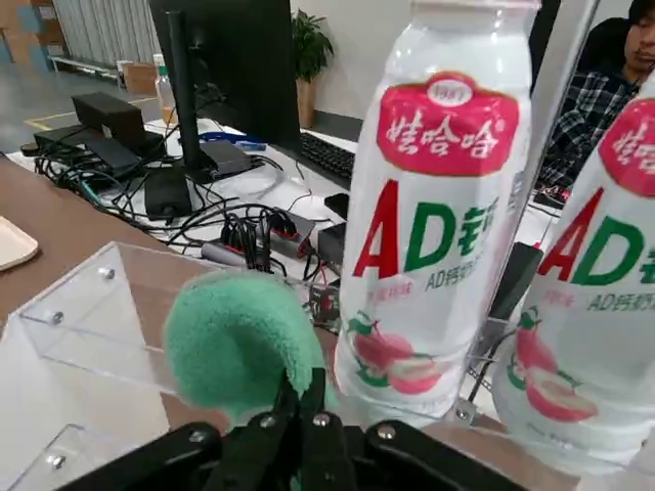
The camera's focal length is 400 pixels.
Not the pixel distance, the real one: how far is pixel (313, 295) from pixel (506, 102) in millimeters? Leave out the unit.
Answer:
157
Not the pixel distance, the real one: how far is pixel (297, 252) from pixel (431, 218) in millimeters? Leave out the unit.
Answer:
526
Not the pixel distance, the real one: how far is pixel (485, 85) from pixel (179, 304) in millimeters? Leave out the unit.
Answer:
125
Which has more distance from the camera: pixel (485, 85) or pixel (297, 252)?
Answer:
pixel (297, 252)
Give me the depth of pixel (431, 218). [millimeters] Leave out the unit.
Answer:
134
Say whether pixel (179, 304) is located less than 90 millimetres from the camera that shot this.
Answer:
no
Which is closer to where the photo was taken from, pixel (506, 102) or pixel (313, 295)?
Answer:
pixel (506, 102)
